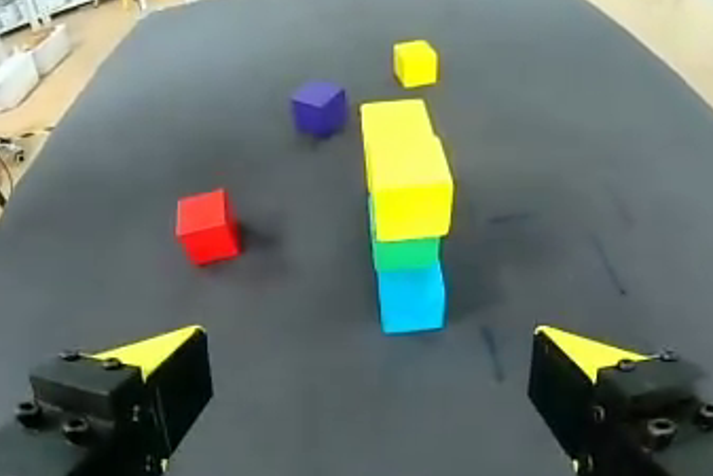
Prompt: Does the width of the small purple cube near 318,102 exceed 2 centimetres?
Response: yes

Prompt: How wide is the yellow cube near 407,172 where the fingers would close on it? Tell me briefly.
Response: The yellow cube near 407,172 is approximately 3.0 centimetres in width.

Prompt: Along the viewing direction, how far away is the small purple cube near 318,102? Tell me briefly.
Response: The range from the camera to the small purple cube near 318,102 is 32.6 centimetres.

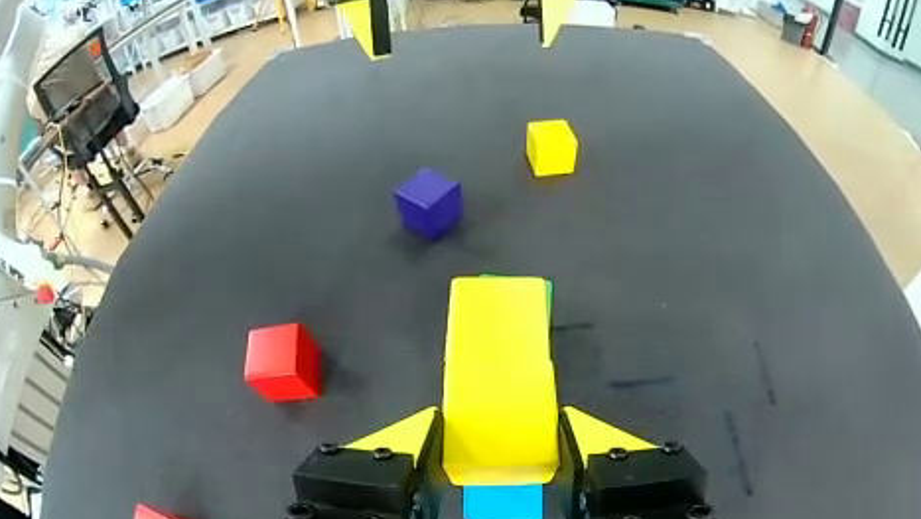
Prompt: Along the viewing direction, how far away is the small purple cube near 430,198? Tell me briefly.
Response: The range from the camera to the small purple cube near 430,198 is 24.8 centimetres.

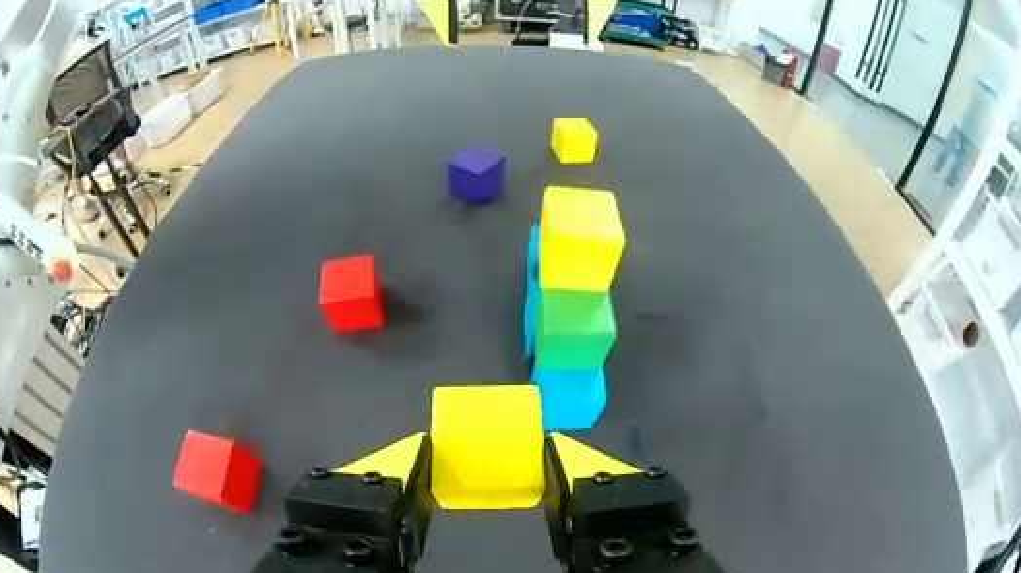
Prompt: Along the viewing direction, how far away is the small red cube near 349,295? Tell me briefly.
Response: The range from the camera to the small red cube near 349,295 is 20.5 centimetres.

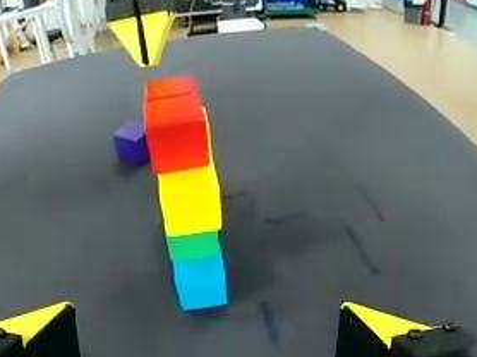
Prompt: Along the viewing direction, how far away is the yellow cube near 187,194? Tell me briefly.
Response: The range from the camera to the yellow cube near 187,194 is 18.1 centimetres.

